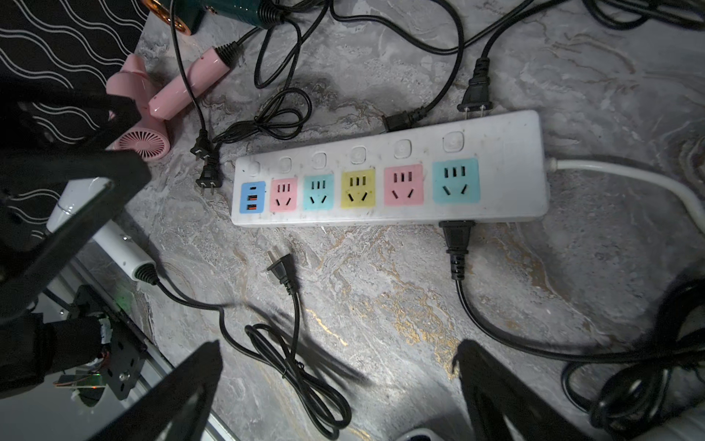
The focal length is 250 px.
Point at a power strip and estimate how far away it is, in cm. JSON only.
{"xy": [461, 169], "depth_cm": 20.2}
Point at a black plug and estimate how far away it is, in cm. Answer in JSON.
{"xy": [456, 228], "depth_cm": 20.2}
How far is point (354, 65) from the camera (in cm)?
28.9
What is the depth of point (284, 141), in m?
0.311
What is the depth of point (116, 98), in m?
0.128
